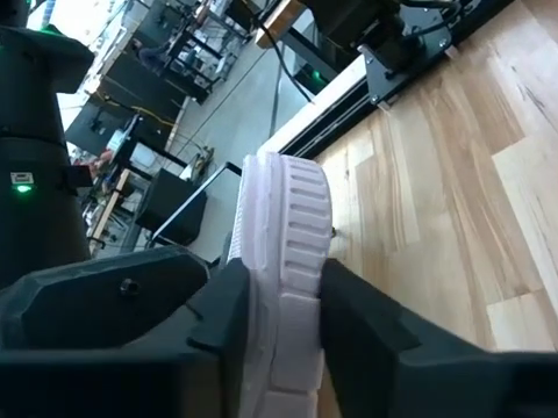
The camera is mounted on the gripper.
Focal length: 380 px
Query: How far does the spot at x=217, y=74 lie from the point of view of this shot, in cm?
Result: ~569.9 cm
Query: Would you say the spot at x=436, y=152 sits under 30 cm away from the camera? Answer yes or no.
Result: No
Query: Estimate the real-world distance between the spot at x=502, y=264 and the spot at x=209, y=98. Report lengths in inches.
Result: ~233.4 in
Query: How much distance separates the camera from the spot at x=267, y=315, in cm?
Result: ~9.8 cm
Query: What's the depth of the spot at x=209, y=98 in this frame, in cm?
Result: ~583.6 cm
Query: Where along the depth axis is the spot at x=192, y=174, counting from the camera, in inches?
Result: ~167.8 in
